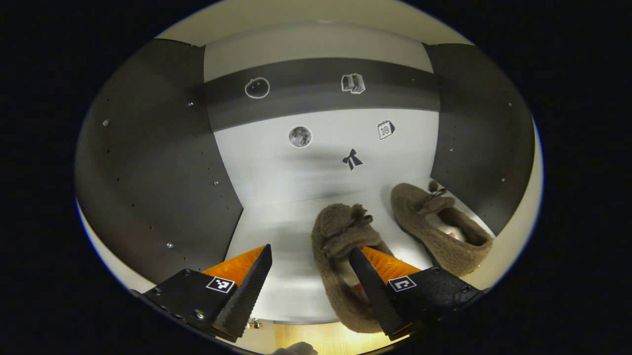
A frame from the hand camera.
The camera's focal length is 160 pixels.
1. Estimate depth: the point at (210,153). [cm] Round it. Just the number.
22
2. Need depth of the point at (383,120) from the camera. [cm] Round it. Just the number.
26
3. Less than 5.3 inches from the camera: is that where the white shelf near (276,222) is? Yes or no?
No.
